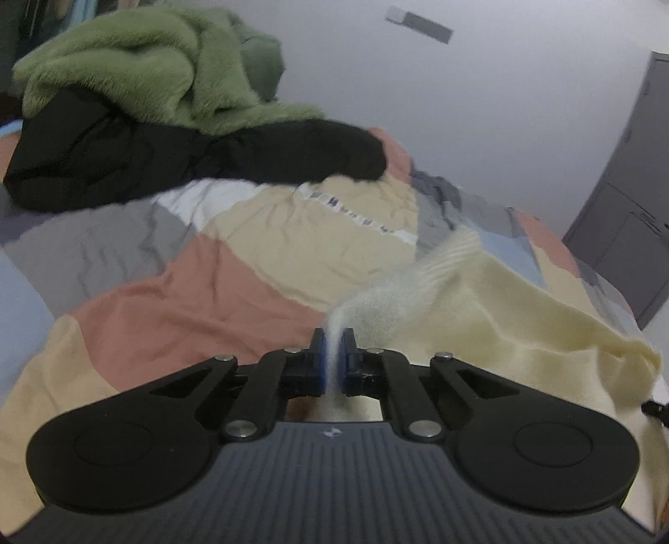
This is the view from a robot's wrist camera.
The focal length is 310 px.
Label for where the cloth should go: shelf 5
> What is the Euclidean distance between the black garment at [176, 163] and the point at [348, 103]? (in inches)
57.4
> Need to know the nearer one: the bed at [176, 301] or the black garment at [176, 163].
bed
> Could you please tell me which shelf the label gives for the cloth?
Shelf 5
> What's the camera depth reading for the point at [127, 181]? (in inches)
11.9
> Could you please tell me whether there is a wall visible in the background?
Yes, there is a plain wall in the background.
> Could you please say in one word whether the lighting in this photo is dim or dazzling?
Dim
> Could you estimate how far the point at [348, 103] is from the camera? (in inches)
61.4
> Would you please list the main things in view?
In view are a fuzzy green cloth, a black fabric item, a pale yellow cloth, a multicoloured bedspread, a grey cabinet or door, a wall and a black gripper.
